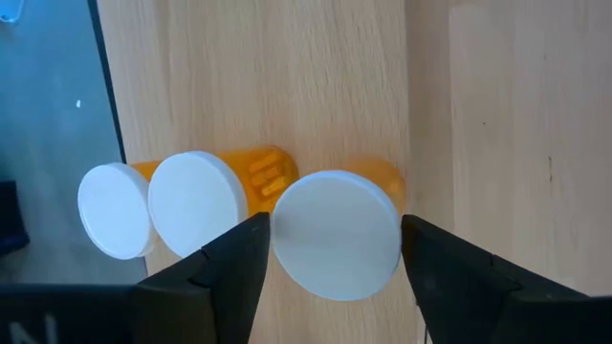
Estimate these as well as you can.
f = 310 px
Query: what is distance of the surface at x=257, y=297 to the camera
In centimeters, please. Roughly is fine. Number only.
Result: 9
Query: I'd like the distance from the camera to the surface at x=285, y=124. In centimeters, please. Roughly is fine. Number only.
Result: 17
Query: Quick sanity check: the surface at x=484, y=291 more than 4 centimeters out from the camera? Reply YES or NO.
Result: YES
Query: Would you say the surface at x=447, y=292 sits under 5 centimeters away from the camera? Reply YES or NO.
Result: NO
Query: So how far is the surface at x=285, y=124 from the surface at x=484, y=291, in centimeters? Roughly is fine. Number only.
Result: 13
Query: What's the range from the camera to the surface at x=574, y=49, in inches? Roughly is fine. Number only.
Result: 9
